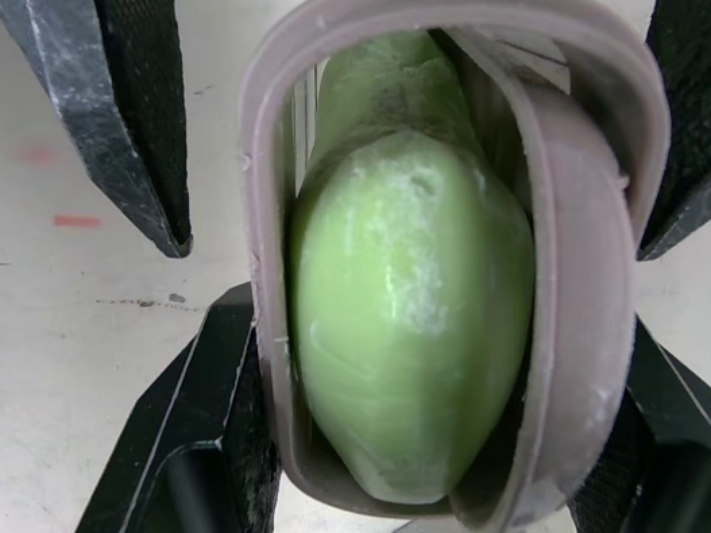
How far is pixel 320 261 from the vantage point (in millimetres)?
58

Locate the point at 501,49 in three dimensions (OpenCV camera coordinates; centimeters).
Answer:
(1.9, -2.9, 6.9)

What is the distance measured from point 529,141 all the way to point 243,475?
1.97 inches

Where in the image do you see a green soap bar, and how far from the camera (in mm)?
(412, 320), 54 mm

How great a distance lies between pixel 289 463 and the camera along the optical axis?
0.229ft

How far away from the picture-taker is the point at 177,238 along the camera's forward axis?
0.213ft

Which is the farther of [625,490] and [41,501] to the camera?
[41,501]

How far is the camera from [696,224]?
0.238 feet

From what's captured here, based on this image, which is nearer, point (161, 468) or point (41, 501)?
point (161, 468)

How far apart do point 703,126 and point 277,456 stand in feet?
0.237

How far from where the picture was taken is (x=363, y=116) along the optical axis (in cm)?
6.9

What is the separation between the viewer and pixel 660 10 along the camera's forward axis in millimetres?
75

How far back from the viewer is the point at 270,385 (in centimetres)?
6.6

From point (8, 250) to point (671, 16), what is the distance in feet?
0.474

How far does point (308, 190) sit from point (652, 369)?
0.164 feet

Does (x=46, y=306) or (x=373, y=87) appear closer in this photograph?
(x=373, y=87)

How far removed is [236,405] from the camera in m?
0.061

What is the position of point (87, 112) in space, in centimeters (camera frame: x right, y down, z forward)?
(-3.1, -1.8, 5.9)
